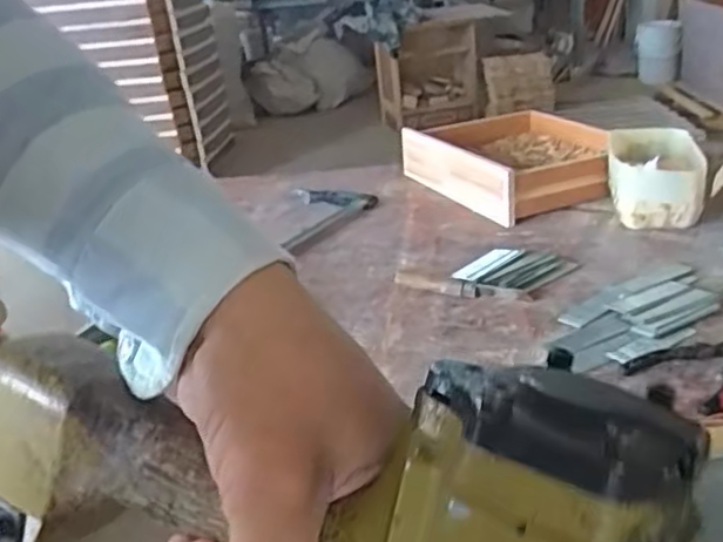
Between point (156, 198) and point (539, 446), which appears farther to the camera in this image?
point (156, 198)

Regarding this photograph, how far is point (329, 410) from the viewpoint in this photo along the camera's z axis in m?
0.246

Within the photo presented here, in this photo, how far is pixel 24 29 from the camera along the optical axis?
30.2 centimetres

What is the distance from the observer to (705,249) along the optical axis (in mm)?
1077

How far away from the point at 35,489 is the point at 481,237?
100.6 centimetres

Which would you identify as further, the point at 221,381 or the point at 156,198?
the point at 156,198

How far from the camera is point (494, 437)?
0.190 meters

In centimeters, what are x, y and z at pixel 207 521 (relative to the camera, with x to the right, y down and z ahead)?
(-5.1, 8.4, 26.4)

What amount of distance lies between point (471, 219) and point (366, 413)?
1.095 meters

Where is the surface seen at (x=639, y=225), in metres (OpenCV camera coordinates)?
(0.437, -0.071, 1.180)

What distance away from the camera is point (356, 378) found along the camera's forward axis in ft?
0.841

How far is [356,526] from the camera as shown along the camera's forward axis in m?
0.233

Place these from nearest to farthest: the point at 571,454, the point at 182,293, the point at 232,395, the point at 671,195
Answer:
the point at 571,454
the point at 232,395
the point at 182,293
the point at 671,195

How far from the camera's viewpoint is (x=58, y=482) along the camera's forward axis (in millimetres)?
293

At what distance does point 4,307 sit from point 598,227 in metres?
1.828

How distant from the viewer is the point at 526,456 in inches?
7.34

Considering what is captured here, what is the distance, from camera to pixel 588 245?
1.189 m

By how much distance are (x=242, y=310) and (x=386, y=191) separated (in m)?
1.223

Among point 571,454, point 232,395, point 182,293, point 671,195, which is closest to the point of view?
point 571,454

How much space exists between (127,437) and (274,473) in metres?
0.080

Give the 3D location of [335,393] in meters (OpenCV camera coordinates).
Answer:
(-0.008, 0.039, 0.250)

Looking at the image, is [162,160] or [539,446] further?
[162,160]

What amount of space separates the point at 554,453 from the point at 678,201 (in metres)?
1.038
